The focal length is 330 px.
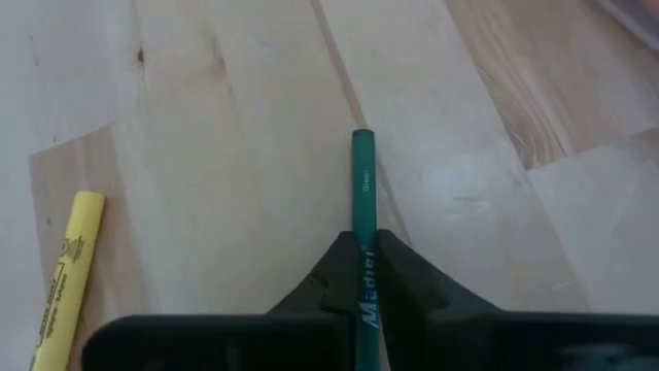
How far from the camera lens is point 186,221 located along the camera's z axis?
105 mm

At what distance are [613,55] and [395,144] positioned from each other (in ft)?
0.23

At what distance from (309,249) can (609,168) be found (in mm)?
89

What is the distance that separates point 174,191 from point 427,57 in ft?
0.30

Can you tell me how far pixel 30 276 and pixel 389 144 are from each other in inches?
4.82

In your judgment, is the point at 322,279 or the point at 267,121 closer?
the point at 322,279

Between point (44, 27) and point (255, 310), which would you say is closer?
point (255, 310)

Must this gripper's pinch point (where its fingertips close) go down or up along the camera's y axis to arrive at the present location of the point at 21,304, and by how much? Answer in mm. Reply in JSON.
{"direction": "down", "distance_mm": 18}

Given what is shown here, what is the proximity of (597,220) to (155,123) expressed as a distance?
13.8 cm

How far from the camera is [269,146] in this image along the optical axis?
0.11 m

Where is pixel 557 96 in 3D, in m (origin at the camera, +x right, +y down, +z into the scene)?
(0.068, -0.028, 0.099)

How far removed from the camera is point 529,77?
10.1 centimetres

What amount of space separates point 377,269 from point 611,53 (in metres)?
0.10

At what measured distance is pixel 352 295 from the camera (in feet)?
0.22

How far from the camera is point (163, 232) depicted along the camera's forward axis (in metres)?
0.10

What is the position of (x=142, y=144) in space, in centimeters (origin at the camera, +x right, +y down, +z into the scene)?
(-6.2, -1.4, 11.0)

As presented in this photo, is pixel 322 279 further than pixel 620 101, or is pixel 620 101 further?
pixel 620 101

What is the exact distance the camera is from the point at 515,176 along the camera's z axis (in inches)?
3.82

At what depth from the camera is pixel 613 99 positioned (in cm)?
9.8

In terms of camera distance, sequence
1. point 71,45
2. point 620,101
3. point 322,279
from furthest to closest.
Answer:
point 71,45 > point 620,101 > point 322,279

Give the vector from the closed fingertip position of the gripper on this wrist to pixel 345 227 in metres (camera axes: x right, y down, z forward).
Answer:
(-0.006, -0.007, -0.009)

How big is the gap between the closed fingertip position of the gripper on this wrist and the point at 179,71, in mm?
85

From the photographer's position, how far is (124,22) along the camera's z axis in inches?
4.62

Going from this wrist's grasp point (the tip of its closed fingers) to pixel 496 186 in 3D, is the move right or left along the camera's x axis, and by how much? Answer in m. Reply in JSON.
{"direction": "right", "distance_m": 0.038}

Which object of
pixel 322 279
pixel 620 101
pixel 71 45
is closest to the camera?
pixel 322 279

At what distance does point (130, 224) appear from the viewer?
4.19 inches

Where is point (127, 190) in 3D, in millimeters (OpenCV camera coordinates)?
(-66, 1, 108)
